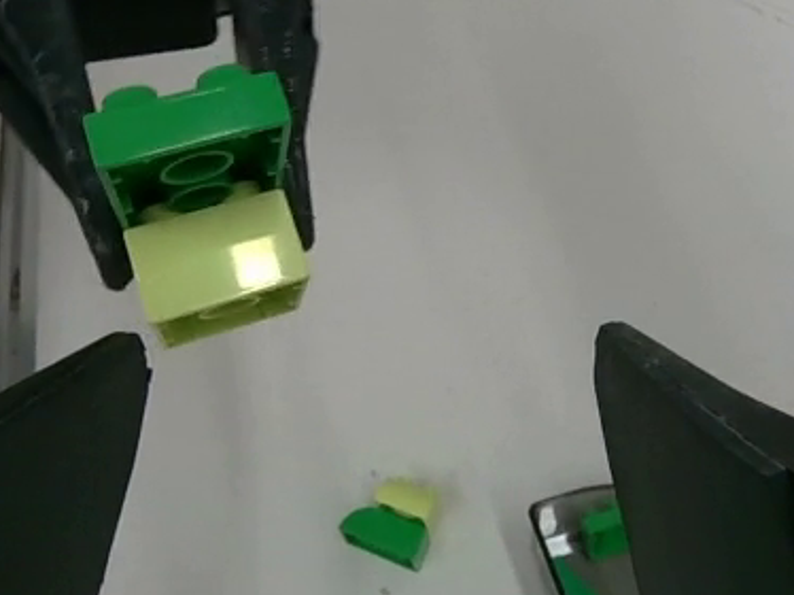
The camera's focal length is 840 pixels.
1. If this image were a map with north pointing up, which of the pale yellow-green lego at (x=217, y=268) or the dark green lego at (x=175, y=151) would lie further north?
the dark green lego
2. If this photo were turned upside down, which would then appear higher in it: the pale yellow-green lego at (x=217, y=268) or the dark green lego at (x=175, y=151)?
the pale yellow-green lego
